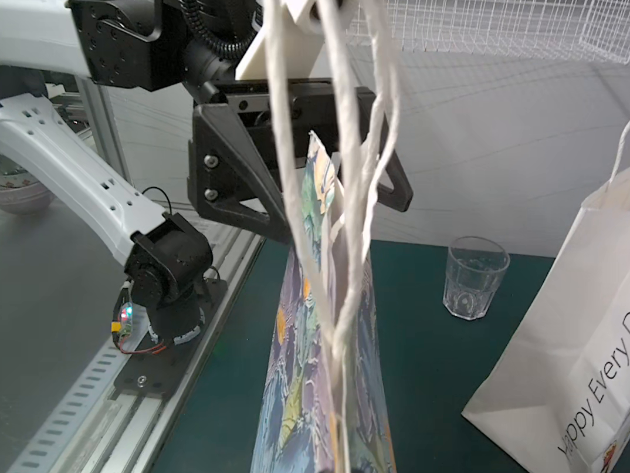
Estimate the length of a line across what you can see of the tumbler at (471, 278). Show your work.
Actual span: about 7.6 cm
Edges: (445, 275), (501, 282)
Span in pixels = sqrt((501 - 445)^2 + (282 - 275)^2) = 56 px
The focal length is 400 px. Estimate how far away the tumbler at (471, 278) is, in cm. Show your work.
Distance = focal length * actual span / span in pixels = 400 * 7.6 / 56 = 54.3 cm
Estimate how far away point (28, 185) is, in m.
0.685
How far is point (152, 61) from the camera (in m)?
0.287
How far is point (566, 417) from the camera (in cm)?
38.4
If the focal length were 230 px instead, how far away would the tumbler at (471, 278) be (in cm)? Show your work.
Distance = focal length * actual span / span in pixels = 230 * 7.6 / 56 = 31.2 cm
